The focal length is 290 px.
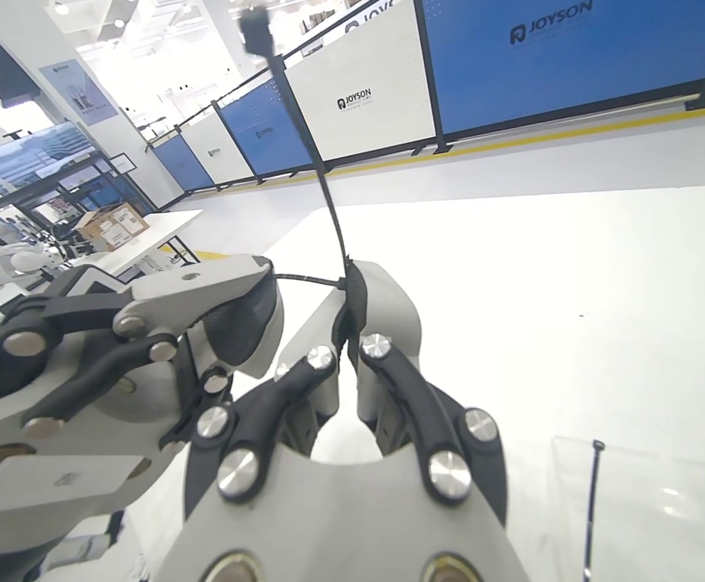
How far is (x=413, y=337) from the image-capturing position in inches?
3.81

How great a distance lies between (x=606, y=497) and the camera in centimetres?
16.8

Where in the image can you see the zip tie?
[303, 129]

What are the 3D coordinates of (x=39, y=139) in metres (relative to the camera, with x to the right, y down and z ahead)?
(-3.493, -1.701, 3.010)

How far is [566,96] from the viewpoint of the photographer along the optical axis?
1657 millimetres

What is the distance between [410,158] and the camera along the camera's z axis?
88.51 inches

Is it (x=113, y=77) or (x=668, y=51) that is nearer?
(x=668, y=51)

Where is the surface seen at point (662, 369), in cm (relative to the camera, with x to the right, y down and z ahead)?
(23.0, 5.7, 20.2)

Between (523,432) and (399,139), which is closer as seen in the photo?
(523,432)

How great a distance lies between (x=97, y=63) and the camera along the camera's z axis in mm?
3878

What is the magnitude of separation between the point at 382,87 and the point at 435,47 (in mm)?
455

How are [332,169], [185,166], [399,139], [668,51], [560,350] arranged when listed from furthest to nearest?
1. [185,166]
2. [332,169]
3. [399,139]
4. [668,51]
5. [560,350]

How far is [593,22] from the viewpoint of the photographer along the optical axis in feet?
4.595

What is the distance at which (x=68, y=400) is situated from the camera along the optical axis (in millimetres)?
82

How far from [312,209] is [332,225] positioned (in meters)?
1.749

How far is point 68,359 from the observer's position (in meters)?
0.090

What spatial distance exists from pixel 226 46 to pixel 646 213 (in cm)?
559.7

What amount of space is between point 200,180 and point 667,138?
465.5 centimetres
